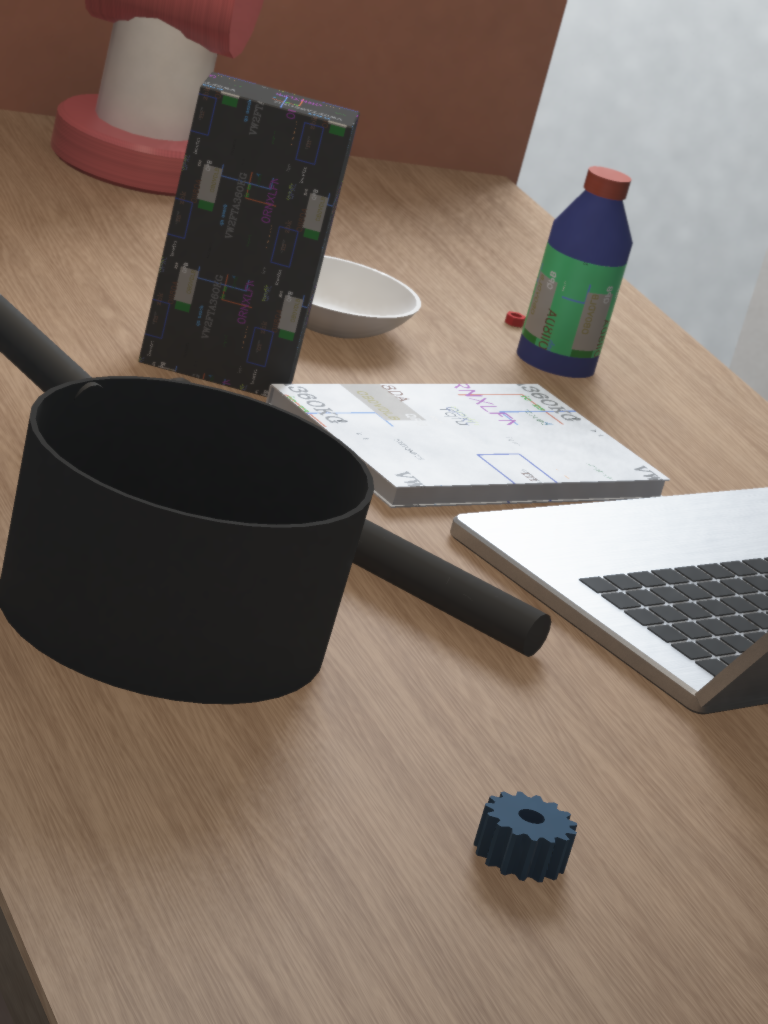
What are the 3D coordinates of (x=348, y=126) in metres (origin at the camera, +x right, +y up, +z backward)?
(-0.021, 0.228, -1.573)

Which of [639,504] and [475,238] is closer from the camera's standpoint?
[639,504]

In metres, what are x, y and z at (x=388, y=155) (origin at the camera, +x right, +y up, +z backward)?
(0.004, 0.296, -2.211)

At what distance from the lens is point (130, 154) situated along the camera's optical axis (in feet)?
6.393

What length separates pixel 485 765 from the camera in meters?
1.265

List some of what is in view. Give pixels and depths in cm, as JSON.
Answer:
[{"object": "gear", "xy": [525, 836], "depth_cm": 116.9}, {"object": "book", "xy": [472, 443], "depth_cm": 161.7}]

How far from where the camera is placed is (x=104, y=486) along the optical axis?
1214mm

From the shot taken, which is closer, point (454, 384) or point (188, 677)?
point (188, 677)

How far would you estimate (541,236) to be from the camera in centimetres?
211.9

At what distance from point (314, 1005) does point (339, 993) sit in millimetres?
16

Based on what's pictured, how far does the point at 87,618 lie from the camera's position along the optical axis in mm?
1238

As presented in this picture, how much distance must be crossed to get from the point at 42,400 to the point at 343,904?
315 millimetres

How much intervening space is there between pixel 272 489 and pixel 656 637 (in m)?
0.224

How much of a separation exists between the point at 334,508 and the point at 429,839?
0.217 metres

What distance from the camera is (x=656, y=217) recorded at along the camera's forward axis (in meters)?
4.003

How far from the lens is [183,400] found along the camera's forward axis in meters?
1.362

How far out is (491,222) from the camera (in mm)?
2120

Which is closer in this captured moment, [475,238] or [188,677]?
[188,677]
